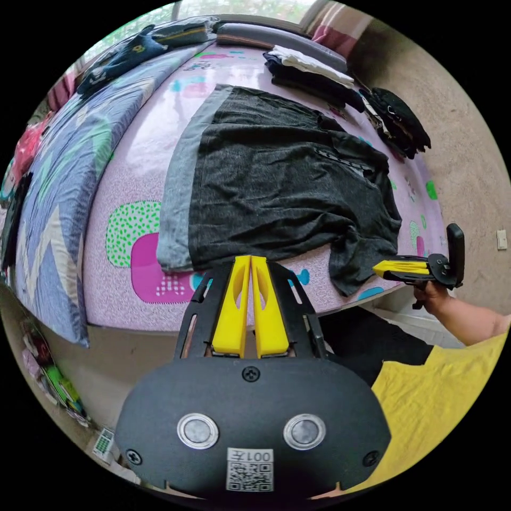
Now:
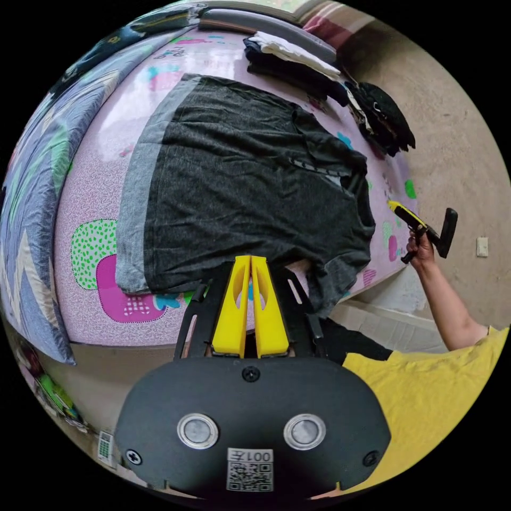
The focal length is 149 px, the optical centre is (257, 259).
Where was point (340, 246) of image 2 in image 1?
[368, 230]
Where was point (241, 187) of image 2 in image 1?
[276, 172]
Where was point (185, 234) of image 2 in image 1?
[229, 212]
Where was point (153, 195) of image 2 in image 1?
[197, 179]
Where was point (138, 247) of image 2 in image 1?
[183, 223]
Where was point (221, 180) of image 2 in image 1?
[258, 167]
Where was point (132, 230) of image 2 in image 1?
[177, 208]
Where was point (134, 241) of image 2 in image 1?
[179, 218]
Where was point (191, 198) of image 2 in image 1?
[233, 181]
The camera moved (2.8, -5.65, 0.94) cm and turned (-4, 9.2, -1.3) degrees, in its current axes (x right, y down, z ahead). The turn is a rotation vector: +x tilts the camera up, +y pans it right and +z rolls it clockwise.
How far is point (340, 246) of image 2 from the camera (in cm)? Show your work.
In image 1: (368, 230)
Lens distortion: too large to triangulate
Depth by eye ≈ 33.0 cm
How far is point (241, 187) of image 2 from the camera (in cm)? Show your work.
In image 1: (276, 172)
Lens distortion: too large to triangulate
Depth by eye ≈ 24.1 cm
